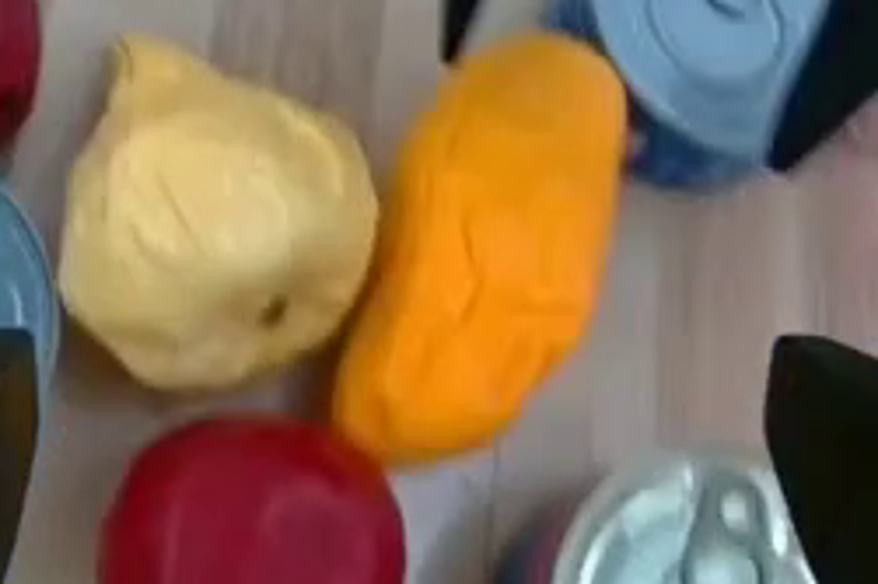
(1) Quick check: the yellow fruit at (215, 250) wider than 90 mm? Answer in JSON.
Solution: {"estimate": false}
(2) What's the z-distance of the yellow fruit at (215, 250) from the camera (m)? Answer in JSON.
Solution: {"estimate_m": 0.224}
